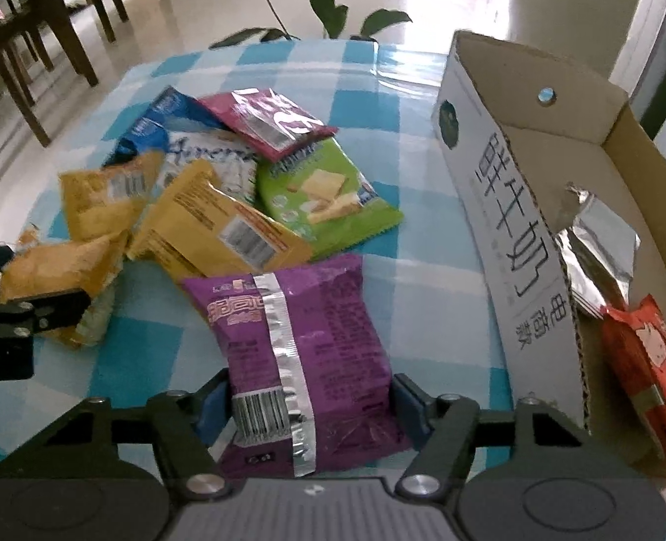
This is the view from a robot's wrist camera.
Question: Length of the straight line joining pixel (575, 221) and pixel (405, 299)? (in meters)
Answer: 0.116 meters

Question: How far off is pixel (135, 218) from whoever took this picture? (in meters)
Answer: 0.194 meters

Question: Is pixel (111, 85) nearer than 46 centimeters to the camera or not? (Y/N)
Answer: N

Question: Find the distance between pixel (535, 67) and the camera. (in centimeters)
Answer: 21.7 centimeters

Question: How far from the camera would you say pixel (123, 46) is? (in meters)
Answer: 1.126 meters

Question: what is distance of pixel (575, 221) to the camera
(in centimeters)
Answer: 18.1 centimeters

